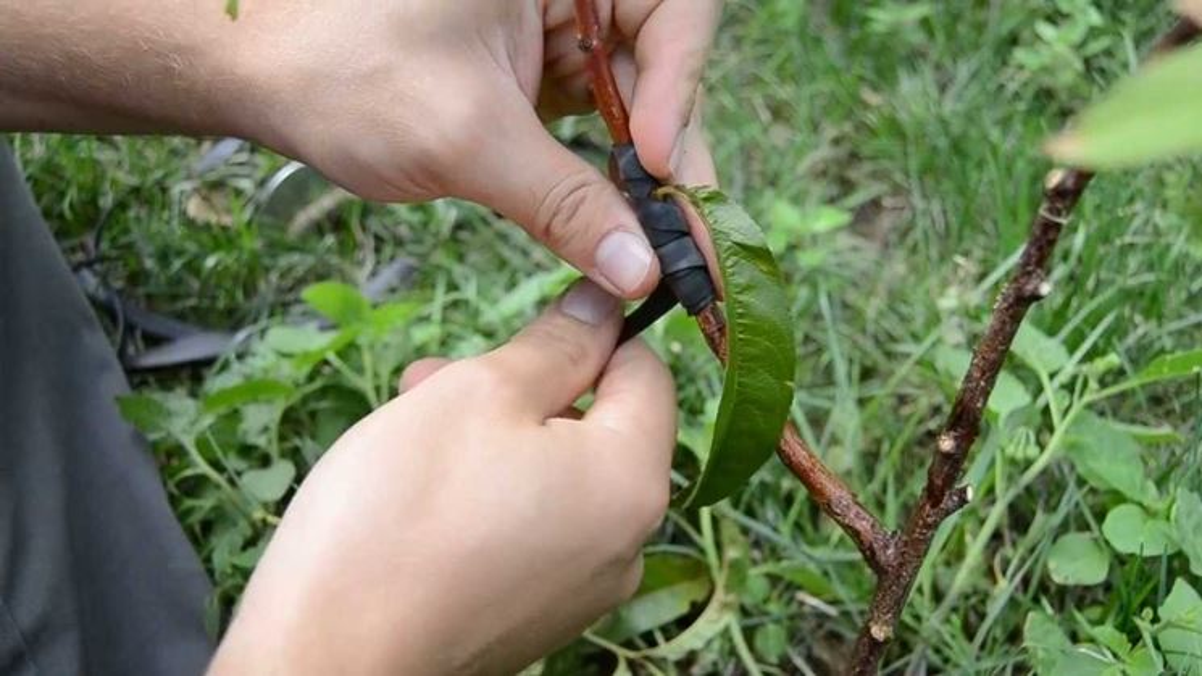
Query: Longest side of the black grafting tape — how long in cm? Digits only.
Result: 5.1
